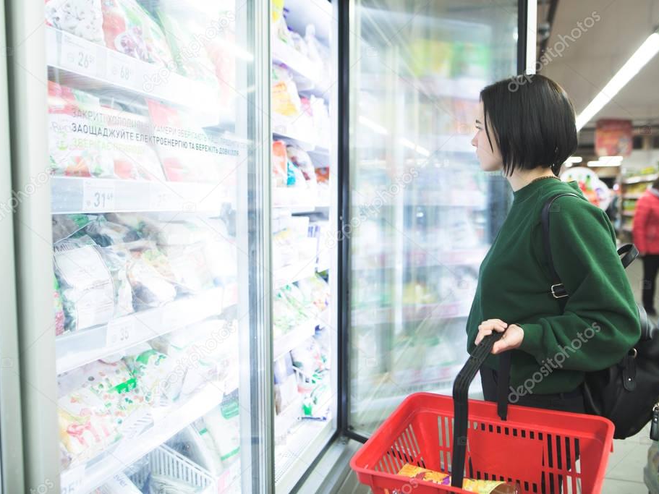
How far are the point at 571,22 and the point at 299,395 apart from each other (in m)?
6.26

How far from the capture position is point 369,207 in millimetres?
2532

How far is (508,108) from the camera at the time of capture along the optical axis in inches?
44.6

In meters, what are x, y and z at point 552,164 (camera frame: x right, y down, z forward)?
(0.56, -0.21, 1.18)

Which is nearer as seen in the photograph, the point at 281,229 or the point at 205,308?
the point at 205,308

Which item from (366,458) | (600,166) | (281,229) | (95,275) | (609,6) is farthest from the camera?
(600,166)

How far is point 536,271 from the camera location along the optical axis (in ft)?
3.54

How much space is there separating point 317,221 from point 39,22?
1.95 meters

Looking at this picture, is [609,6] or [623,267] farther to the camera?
[609,6]

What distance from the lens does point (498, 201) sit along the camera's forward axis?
8.08 ft

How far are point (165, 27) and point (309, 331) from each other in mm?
1489

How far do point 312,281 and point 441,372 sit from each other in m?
0.95

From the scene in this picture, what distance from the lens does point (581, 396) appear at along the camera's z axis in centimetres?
114

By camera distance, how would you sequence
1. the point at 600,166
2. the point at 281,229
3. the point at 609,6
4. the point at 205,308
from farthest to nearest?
the point at 600,166, the point at 609,6, the point at 281,229, the point at 205,308

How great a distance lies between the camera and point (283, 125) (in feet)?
6.63

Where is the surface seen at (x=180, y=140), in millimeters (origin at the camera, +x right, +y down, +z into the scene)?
(-465, -332, 1488)

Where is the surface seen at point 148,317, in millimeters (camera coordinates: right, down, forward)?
(-490, 192, 1292)

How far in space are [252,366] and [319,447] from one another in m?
0.92

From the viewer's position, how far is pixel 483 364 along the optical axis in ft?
4.04

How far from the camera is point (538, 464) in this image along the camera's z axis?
1.04m

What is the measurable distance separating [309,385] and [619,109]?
908 centimetres

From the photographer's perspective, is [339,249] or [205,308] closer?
[205,308]

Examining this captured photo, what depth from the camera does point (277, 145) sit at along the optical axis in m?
2.27
